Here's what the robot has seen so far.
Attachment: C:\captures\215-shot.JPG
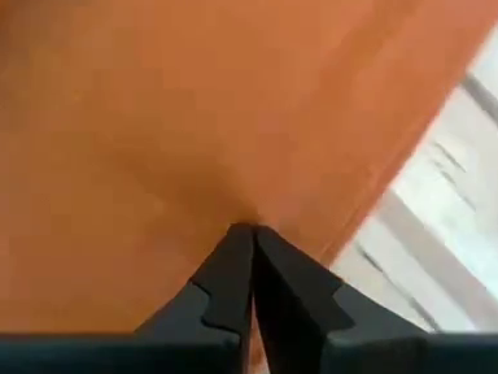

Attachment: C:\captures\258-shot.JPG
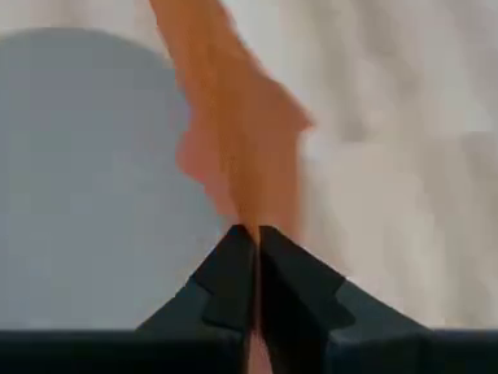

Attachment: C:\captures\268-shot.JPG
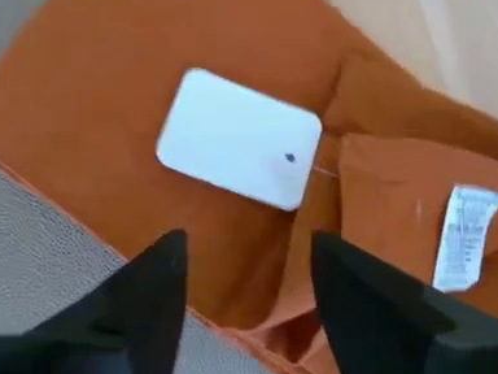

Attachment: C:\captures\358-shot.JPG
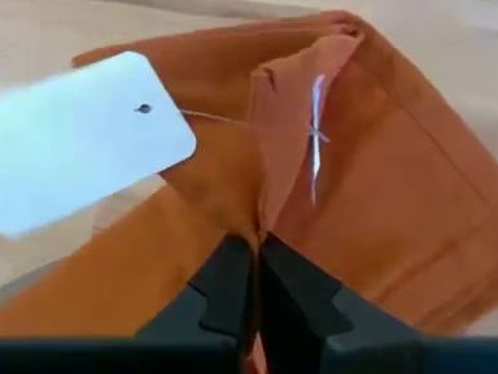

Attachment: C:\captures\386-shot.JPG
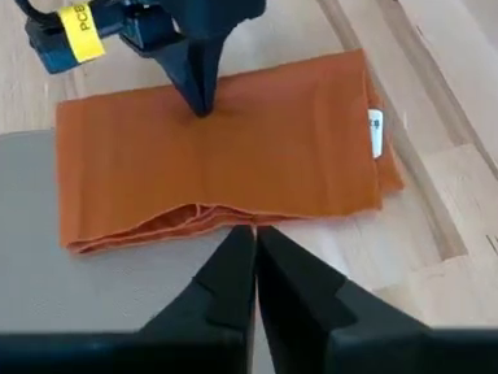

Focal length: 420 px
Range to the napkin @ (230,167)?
297 mm
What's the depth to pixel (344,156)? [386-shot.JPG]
296 mm
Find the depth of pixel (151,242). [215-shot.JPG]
112 mm
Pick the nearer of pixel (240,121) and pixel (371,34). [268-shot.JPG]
pixel (240,121)
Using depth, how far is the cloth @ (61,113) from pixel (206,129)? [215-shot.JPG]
39 mm
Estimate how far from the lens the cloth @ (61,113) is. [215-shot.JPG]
109 mm
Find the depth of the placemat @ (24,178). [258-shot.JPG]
370 mm
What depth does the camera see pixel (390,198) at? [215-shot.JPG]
120 mm
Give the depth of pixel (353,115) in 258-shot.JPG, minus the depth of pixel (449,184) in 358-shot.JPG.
185 mm
